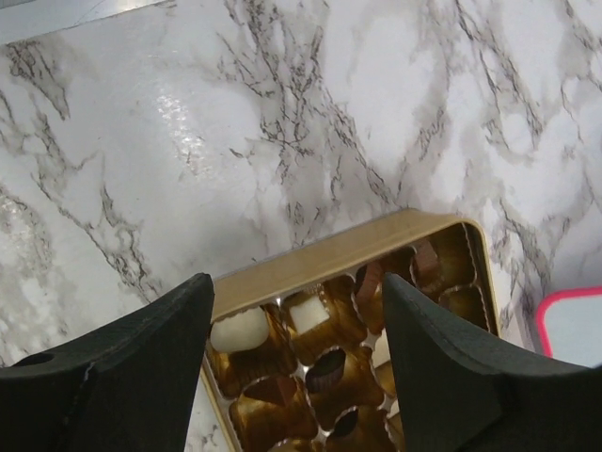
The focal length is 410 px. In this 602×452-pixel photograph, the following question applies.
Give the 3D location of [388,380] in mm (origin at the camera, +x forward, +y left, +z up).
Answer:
(243, -53, -94)

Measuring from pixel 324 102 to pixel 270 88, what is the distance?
3.6 cm

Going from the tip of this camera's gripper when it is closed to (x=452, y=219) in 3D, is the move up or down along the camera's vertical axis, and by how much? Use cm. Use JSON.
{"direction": "up", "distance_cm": 2.4}

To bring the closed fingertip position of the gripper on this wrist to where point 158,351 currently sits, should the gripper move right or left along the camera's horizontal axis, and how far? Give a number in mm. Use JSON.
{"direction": "left", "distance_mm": 32}

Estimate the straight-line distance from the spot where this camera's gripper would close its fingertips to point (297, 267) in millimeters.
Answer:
87

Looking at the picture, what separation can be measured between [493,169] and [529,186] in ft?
0.134

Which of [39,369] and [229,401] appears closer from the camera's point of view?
[39,369]

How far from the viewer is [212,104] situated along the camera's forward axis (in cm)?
24.0

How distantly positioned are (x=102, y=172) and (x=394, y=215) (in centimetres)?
18.5

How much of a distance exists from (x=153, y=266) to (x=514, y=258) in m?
0.277

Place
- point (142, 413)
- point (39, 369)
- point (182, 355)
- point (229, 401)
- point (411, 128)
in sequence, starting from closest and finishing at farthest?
1. point (39, 369)
2. point (142, 413)
3. point (182, 355)
4. point (229, 401)
5. point (411, 128)

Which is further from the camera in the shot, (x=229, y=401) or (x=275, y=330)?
(x=275, y=330)

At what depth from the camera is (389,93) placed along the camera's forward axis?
0.275 m

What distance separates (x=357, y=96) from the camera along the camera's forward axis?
0.880 ft

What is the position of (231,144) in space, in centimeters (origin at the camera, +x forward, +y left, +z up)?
(24.7, 4.1, 4.9)

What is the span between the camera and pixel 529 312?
1.123ft

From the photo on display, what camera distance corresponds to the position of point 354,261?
0.225m

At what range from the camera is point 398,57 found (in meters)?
0.274

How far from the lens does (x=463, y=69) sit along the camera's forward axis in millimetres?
291

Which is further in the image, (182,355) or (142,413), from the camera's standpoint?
(182,355)

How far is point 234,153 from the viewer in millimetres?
248

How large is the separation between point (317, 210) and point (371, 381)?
0.368ft

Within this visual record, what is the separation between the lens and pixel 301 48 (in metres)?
0.253

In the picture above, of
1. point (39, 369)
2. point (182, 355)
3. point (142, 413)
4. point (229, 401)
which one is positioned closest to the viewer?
point (39, 369)

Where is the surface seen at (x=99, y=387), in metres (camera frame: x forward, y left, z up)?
(0.070, 0.034, -0.028)

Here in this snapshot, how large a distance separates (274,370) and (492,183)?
217 mm

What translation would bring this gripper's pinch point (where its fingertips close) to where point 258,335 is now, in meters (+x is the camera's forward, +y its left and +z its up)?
(0.088, 0.023, -0.043)
